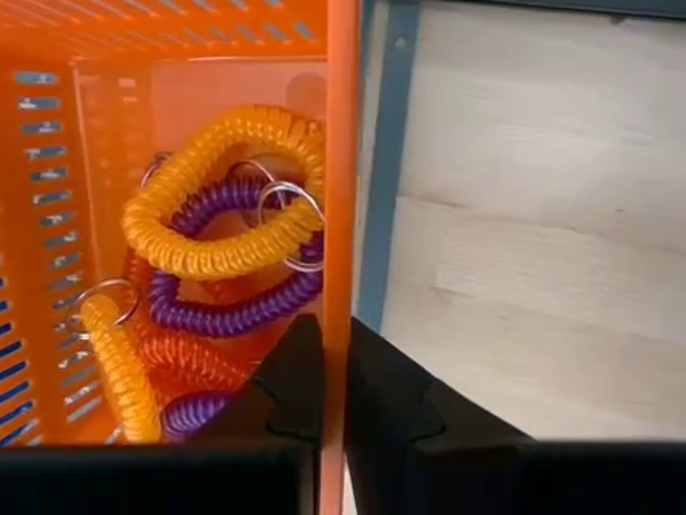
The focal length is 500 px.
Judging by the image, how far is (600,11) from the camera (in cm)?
24.2

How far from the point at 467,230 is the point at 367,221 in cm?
5.5

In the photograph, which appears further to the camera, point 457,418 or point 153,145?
point 153,145

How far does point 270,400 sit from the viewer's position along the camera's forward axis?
0.068 meters

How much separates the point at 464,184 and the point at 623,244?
83 millimetres

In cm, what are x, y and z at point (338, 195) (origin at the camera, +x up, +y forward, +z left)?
(1.0, 8.2, 0.1)

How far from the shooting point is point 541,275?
282 mm

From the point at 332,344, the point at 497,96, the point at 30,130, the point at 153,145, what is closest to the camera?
the point at 332,344

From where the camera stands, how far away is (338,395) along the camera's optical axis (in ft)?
0.301

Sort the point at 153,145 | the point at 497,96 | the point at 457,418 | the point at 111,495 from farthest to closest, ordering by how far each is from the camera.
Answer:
the point at 497,96 → the point at 153,145 → the point at 457,418 → the point at 111,495

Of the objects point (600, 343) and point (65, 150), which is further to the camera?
point (600, 343)

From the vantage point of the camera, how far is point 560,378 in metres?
0.296

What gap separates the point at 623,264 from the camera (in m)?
0.273

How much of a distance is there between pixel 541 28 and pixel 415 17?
0.198ft

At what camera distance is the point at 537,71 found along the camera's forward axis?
256mm

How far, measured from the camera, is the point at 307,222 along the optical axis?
14.5 centimetres

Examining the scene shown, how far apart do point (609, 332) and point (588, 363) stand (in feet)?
0.068

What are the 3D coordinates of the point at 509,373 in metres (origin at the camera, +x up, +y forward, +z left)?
(-0.067, 0.301, -0.094)

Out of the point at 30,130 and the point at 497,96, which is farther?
the point at 497,96

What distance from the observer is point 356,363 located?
0.276 ft

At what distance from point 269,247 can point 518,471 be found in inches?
4.42

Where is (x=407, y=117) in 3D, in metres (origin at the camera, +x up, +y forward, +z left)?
(0.075, 0.274, -0.034)

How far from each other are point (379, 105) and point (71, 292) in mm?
183
